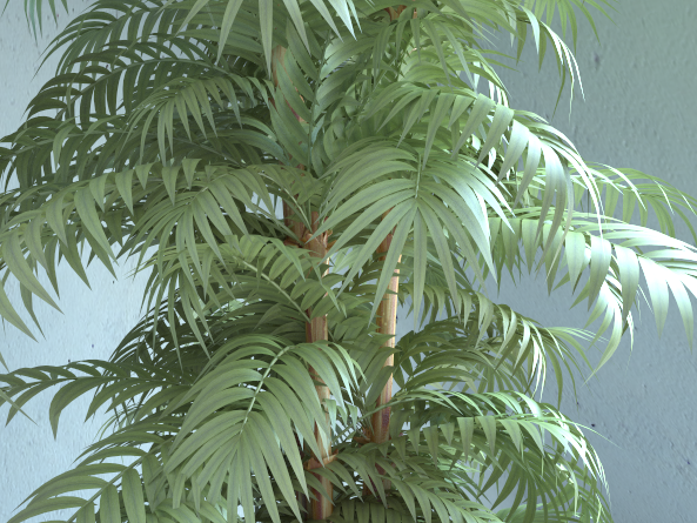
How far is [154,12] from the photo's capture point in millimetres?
1482

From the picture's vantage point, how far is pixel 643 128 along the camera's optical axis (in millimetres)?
1897

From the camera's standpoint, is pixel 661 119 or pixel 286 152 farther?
pixel 661 119

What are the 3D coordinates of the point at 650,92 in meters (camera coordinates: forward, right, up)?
(1.84, 0.51, 0.29)

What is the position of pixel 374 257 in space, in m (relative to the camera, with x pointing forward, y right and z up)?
(1.25, 0.03, 0.00)

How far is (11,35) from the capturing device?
211 centimetres

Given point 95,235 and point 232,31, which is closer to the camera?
point 95,235

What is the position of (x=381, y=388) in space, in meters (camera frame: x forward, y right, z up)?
(1.23, 0.04, -0.15)

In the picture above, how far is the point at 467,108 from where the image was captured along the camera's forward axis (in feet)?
3.14

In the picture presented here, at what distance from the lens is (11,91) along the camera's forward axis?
2.11m

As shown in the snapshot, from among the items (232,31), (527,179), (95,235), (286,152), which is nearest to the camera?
(527,179)

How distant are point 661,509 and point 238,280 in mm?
1846

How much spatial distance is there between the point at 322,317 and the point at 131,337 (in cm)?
31

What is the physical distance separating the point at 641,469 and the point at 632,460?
1.2 inches

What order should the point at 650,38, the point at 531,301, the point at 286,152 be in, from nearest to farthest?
1. the point at 286,152
2. the point at 650,38
3. the point at 531,301

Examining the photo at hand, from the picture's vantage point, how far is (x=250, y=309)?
3.82ft

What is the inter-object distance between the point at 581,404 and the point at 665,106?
92 cm

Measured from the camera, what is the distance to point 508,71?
201cm

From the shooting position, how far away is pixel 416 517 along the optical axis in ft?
3.84

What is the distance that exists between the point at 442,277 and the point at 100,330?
37.7 inches

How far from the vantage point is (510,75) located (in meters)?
2.02

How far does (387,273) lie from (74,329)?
1.47 m

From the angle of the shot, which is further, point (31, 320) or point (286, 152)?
point (31, 320)
